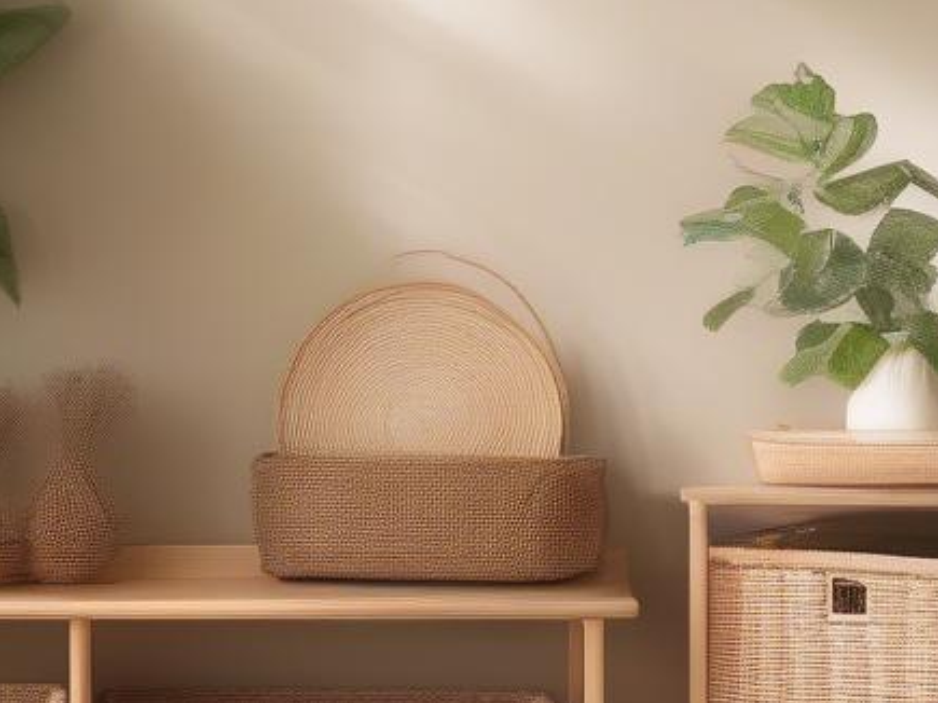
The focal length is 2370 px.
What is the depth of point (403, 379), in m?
3.06
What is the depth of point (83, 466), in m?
2.87
